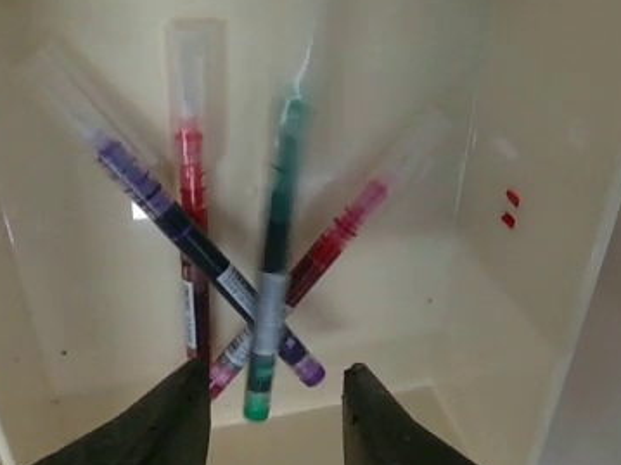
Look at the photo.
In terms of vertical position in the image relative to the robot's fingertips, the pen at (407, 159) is further up.
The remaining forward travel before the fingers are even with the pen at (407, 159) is 4.0 in.
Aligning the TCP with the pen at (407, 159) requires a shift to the right.
